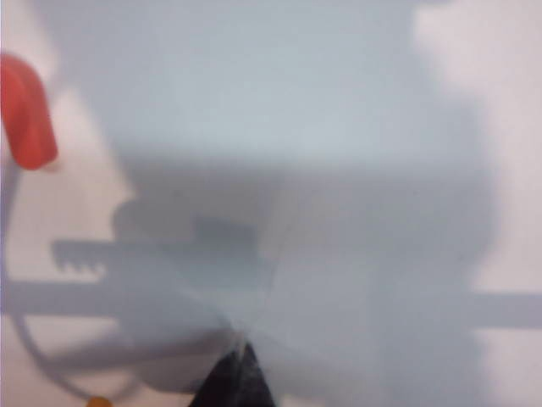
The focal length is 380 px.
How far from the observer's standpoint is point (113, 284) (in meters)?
0.10

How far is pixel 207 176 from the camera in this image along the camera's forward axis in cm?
8.7

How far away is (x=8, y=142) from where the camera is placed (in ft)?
0.28

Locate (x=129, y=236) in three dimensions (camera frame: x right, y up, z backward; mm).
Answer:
(-36, -8, -94)

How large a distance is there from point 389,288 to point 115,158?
0.241ft

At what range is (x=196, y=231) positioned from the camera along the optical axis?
93 mm

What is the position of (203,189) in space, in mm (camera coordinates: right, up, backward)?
(-17, 3, -89)

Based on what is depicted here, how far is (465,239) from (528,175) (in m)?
0.02

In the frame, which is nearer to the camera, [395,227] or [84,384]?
[395,227]

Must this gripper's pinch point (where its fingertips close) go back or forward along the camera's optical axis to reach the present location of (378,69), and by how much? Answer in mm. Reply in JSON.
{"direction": "back", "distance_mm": 18}

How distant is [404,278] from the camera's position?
0.10m

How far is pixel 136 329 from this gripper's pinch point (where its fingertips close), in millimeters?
31

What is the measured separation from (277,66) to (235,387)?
6.7 cm

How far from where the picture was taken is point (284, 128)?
83 mm

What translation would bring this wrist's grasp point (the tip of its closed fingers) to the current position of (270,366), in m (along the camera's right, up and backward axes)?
(0.007, -0.010, -0.015)

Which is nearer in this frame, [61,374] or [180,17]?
[180,17]

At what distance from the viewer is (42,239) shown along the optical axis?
9.5 centimetres

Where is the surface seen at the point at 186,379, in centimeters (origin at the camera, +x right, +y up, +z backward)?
(-2.6, -5.2, -11.3)

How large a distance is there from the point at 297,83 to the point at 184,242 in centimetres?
4.6

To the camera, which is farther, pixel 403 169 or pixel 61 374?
pixel 61 374

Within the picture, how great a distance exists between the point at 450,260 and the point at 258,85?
0.205ft

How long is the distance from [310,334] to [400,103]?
6.4 cm

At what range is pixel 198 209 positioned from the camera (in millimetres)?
91

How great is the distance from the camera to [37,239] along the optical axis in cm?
9.5

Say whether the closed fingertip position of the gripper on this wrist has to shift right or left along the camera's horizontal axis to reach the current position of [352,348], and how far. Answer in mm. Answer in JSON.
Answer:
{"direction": "right", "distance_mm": 30}
